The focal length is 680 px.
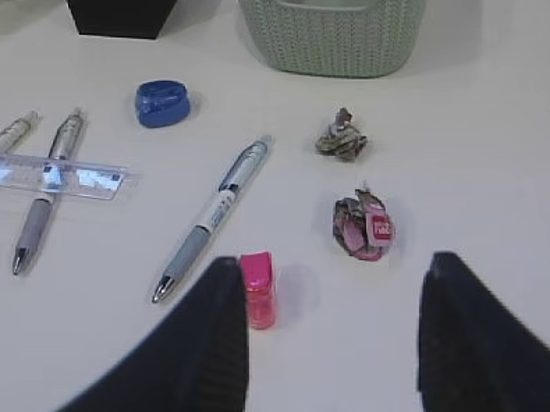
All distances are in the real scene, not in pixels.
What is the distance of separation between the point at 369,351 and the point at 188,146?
0.686 ft

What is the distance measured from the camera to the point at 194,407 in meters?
0.084

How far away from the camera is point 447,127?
19.79 inches

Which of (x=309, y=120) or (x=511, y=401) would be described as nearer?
(x=511, y=401)

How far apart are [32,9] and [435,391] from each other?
2.082 ft

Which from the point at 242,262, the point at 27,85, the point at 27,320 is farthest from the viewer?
the point at 27,85

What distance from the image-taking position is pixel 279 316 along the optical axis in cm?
41.6

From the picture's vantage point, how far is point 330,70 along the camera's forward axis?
1.773 feet

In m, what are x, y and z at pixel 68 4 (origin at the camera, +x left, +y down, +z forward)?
(0.177, -0.174, 0.595)

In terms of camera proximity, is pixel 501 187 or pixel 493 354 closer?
pixel 493 354

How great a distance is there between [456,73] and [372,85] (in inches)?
2.76

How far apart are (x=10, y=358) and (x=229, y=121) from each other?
217 millimetres

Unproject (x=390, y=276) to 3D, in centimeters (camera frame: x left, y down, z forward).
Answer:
(-7.2, 4.3, 42.5)

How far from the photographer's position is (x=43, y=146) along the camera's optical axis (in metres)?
0.527

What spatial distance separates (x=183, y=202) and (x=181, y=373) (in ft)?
1.310

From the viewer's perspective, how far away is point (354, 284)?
0.424 meters

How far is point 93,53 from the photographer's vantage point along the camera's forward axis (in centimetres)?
59.8

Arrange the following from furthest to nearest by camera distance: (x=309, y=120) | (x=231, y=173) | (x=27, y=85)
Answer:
1. (x=27, y=85)
2. (x=309, y=120)
3. (x=231, y=173)

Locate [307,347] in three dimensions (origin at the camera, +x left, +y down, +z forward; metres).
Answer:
(-0.019, 0.080, 0.402)

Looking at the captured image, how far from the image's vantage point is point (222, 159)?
50.2cm

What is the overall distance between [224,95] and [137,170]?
0.318 feet

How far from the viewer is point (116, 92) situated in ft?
1.844

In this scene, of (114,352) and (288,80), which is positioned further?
(288,80)
